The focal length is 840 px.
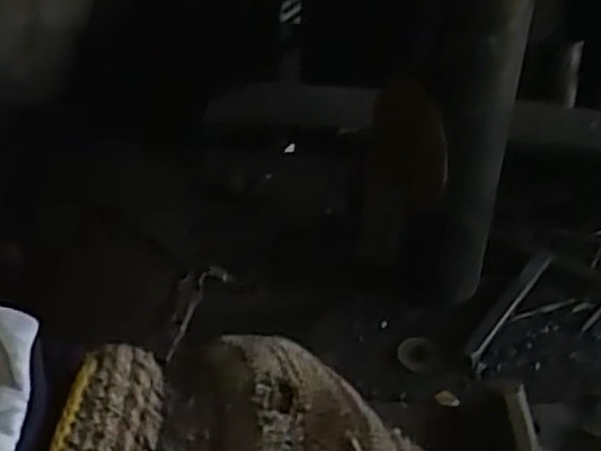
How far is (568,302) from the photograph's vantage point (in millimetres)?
546

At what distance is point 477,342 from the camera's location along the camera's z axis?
508mm

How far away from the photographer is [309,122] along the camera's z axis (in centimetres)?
55.3

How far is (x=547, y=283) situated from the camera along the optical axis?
55.4 centimetres

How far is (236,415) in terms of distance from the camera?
27.3 centimetres

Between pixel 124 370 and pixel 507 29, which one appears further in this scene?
pixel 507 29

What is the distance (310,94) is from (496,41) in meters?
0.16

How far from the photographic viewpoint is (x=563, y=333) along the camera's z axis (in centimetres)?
53.0

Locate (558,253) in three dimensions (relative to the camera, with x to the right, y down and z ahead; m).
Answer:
(0.176, 0.019, 0.573)

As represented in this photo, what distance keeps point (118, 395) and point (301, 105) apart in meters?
0.32

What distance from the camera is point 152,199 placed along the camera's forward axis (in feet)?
6.16

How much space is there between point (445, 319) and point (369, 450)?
26.0cm

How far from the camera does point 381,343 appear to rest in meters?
0.52

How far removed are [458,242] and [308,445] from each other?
0.27 meters

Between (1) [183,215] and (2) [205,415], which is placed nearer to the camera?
(2) [205,415]

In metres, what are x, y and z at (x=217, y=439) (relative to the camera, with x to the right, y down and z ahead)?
(-0.027, 0.069, 0.269)

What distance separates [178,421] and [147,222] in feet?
5.53

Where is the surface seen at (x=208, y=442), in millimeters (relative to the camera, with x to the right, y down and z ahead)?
(-30, 70, 268)

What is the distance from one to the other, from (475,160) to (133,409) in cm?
27.0

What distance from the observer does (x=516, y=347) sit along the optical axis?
1.695ft

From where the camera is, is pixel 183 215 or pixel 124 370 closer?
pixel 124 370

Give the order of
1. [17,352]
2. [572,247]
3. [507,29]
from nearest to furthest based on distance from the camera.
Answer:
1. [17,352]
2. [507,29]
3. [572,247]

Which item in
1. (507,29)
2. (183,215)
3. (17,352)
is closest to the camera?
(17,352)
